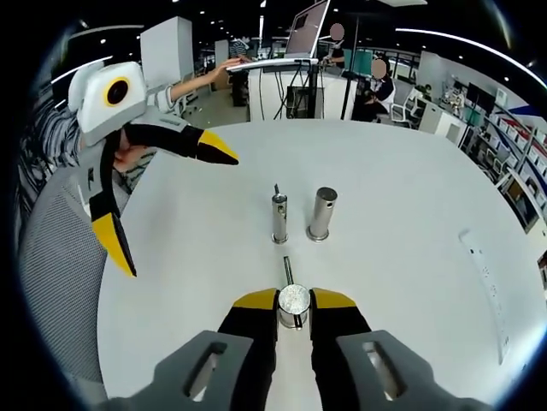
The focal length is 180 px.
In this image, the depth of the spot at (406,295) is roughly 0.151 m.
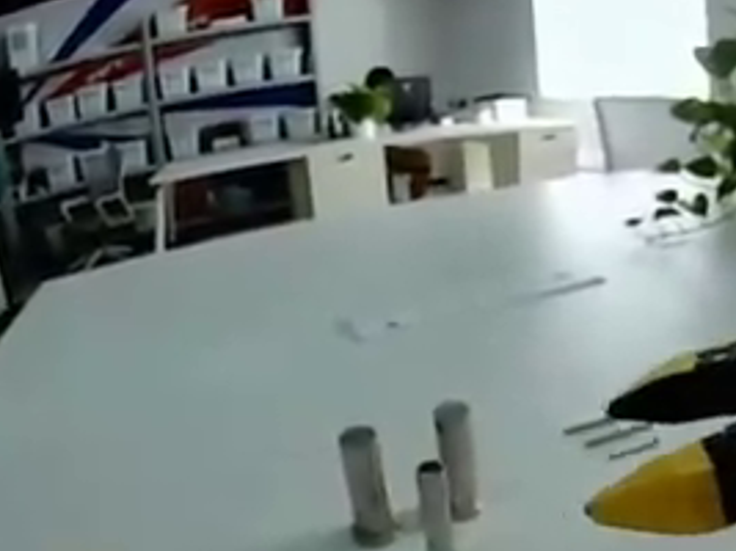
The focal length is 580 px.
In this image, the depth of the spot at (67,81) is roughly 4.742 m.
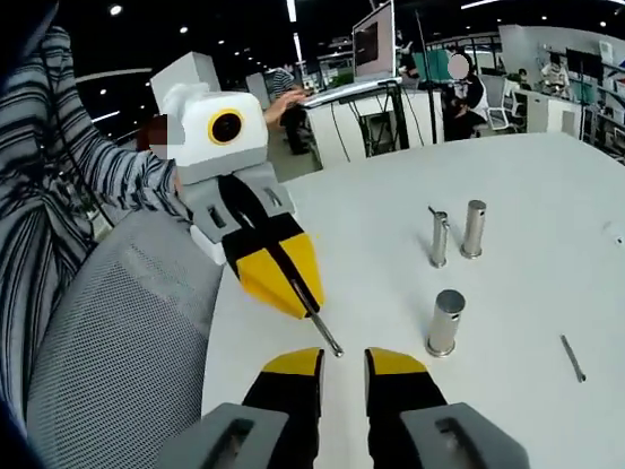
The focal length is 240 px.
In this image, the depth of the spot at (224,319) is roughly 0.256 m.
